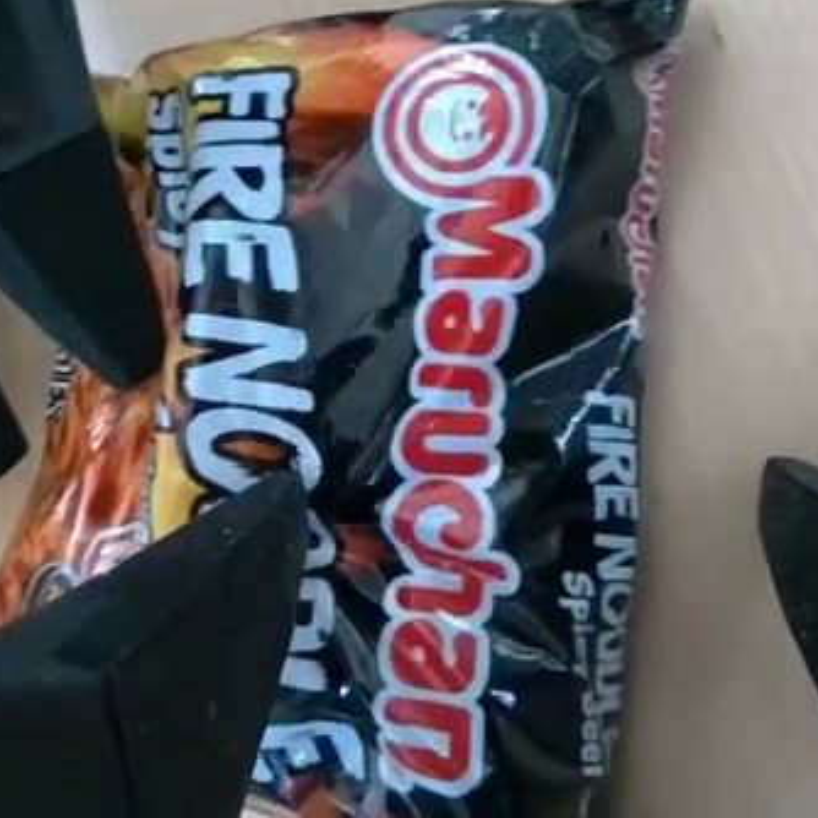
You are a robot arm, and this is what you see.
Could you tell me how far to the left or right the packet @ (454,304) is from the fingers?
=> left 1.0cm
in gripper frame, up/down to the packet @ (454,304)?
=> up 2.9cm
